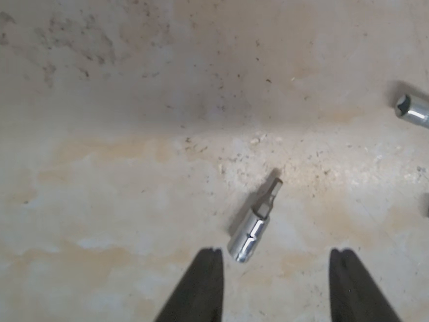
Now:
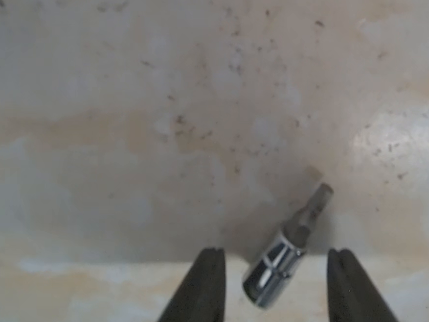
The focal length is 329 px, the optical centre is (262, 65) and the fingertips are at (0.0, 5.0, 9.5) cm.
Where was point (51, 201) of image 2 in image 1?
[104, 196]
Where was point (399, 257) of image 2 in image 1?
[331, 229]
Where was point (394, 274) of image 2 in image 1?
[329, 243]
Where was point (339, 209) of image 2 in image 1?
[289, 195]
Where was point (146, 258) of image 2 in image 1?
[163, 236]
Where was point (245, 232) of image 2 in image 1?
[229, 213]
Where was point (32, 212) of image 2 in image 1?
[90, 205]
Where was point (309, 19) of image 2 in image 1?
[262, 78]
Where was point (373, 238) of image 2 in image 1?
[313, 216]
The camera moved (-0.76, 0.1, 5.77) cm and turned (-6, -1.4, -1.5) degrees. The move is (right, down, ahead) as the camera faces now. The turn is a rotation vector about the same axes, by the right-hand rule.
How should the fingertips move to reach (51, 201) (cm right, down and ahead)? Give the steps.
Match in image 1: (104, 196)
Lens distortion: small
Corrected for the turn = (104, 196) rotated by (6, 1.4, 1.5) degrees = (116, 153)
Disparity in x = 116 − 51 = 65 px
Pixels from centre = 116 − 262 = -146 px
Depth = (focal length × move right − pixels from centre × move ahead) / disparity = (329 × (-0.76) − (-146) × 5.77) / 65 = (-250.04 − (-842.42)) / 65 = 592.38 / 65 = 9.1 cm
Right of the camera ≈ -5.9 cm
Down from the camera ≈ 3.5 cm
Offset = (right, down, depth) − fingertips = (-5.9, 3.5, 9.1) − (0.0, 5.0, 9.5) = (-5.9, -1.5, -0.4) cm
Would closing now pinch that exact spot? no
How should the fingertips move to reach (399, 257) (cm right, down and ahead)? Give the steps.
Match in image 1: (331, 229)
Lens distortion: small
Corrected for the turn = (331, 229) rotated by (6, 1.4, 1.5) degrees = (332, 190)
Disparity in x = 332 − 399 = -67 px
Pixels from centre = 332 − 262 = 70 px
Depth = (focal length × move right − pixels from centre × move ahead) / disparity = (329 × (-0.76) − 70 × 5.77) / (-67) = (-250.04 − 403.9) / (-67) = -653.94 / (-67) = 9.8 cm
Right of the camera ≈ 4.0 cm
Down from the camera ≈ 5.3 cm
Offset = (right, down, depth) − fingertips = (4.0, 5.3, 9.8) − (0.0, 5.0, 9.5) = (4.0, 0.3, 0.3) cm
Would closing now pinch that exact spot? maybe
